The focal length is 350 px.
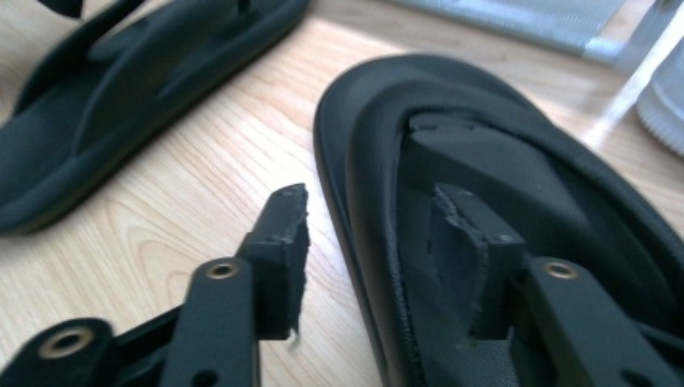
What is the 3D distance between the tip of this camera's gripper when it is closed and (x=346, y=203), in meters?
0.060

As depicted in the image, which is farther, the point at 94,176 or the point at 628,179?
the point at 94,176

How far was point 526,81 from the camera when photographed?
20.4 cm

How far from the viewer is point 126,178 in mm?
220

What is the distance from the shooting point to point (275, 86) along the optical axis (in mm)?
242

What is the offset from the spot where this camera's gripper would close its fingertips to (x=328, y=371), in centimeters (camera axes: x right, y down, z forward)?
(-1.4, 6.5, 2.8)

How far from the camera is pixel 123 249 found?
19.1cm

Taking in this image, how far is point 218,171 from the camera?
0.686 feet

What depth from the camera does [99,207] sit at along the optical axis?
21.1 centimetres

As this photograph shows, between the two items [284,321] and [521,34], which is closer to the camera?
[284,321]

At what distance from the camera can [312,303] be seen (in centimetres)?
15.6

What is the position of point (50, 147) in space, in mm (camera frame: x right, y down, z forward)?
(-174, -27, 208)

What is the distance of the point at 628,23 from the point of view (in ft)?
0.702

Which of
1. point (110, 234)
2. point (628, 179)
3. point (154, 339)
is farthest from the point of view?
point (110, 234)

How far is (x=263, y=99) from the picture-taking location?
237 millimetres

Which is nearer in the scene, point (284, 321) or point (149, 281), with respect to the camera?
point (284, 321)

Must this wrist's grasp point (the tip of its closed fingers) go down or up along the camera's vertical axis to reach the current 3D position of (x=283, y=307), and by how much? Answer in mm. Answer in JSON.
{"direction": "down", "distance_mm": 18}

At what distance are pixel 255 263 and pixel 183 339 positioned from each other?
0.072 feet

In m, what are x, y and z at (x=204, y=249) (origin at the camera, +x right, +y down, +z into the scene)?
(-0.071, 0.029, 0.182)

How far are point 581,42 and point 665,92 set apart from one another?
61mm

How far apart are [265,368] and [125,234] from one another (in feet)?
0.377

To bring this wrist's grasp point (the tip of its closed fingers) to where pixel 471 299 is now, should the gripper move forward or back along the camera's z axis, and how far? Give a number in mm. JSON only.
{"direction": "back", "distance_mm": 37}

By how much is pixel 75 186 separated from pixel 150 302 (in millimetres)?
88

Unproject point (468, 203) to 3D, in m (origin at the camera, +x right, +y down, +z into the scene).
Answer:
(0.033, 0.003, 0.090)

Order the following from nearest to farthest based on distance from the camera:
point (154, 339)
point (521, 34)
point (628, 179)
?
point (154, 339) → point (628, 179) → point (521, 34)

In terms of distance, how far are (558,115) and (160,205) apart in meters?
0.228

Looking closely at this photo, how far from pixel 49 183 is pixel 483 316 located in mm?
231
